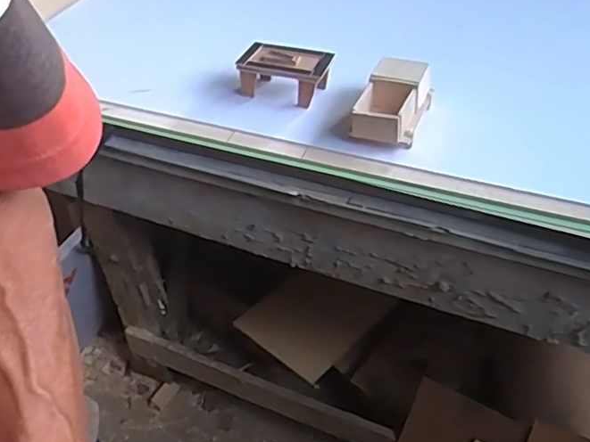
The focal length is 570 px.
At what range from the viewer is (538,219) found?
58.7 cm

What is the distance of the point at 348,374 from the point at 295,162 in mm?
656

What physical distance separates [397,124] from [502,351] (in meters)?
0.733

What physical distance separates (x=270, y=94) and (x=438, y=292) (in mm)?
343

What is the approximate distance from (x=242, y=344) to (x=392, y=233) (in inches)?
29.23

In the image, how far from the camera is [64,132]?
266 millimetres

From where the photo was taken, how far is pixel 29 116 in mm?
251

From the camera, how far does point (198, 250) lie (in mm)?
1332

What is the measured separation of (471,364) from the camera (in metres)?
1.186

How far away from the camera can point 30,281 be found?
302mm

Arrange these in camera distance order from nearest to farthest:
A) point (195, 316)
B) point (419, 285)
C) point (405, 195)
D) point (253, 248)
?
point (405, 195) → point (419, 285) → point (253, 248) → point (195, 316)

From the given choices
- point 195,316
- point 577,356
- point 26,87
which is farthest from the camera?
point 195,316

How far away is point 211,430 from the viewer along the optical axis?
118.0 cm

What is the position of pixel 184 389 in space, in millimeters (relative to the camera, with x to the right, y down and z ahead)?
(-241, 368, 1239)

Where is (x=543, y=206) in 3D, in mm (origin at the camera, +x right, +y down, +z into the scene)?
(254, -15, 585)

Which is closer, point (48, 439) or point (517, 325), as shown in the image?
point (48, 439)

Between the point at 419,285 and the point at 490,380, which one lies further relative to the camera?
the point at 490,380

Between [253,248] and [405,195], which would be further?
[253,248]

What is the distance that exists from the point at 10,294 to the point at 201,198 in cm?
47.9

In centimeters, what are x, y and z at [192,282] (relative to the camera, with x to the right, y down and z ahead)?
(-24.4, 14.5, 135.0)

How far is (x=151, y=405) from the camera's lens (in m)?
1.214

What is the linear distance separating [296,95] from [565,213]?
351 mm

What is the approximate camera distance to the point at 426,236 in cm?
64.1
